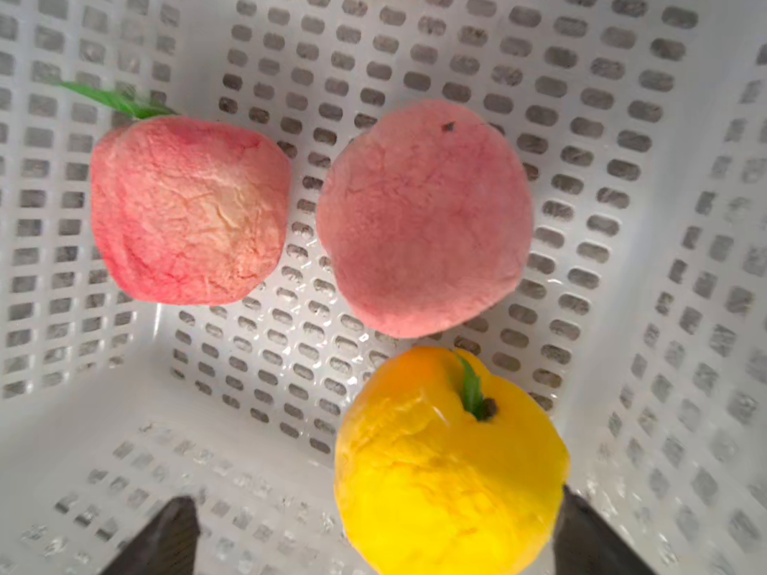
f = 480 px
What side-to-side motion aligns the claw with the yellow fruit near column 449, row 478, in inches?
0.7 in to the right
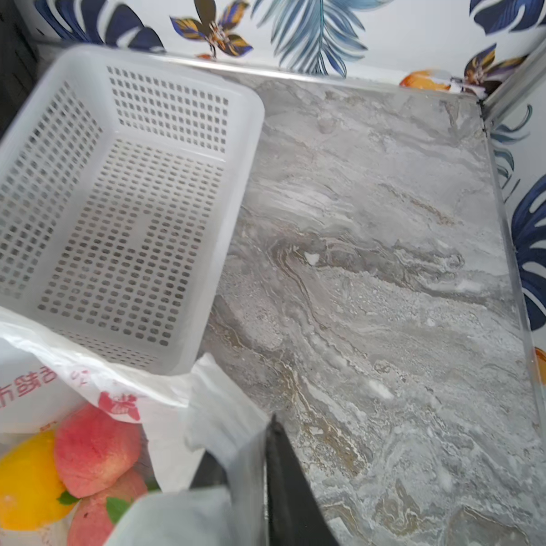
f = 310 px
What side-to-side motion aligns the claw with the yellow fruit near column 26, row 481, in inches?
6.8 in to the left
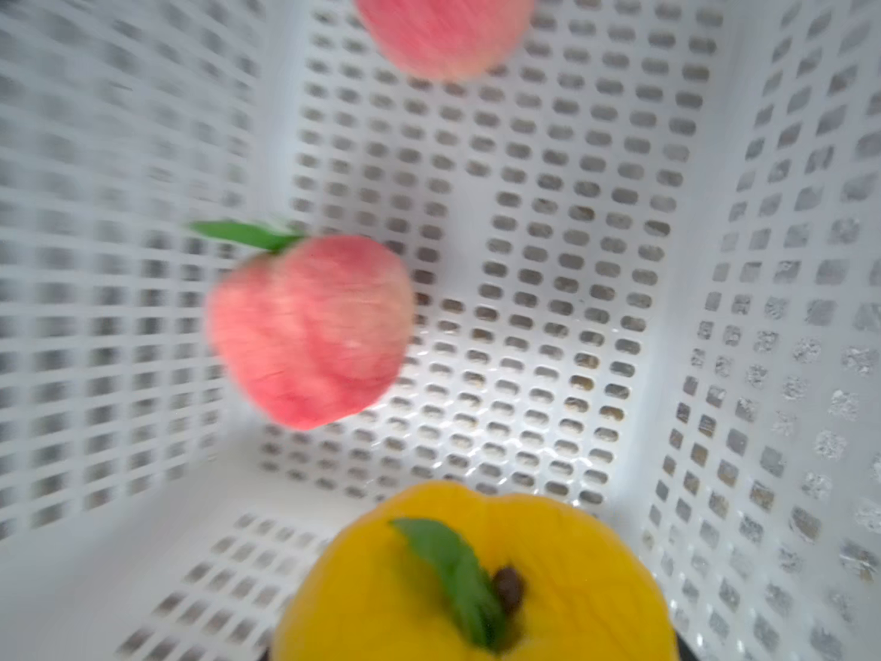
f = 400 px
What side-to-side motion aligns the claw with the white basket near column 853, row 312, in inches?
3.9 in to the right
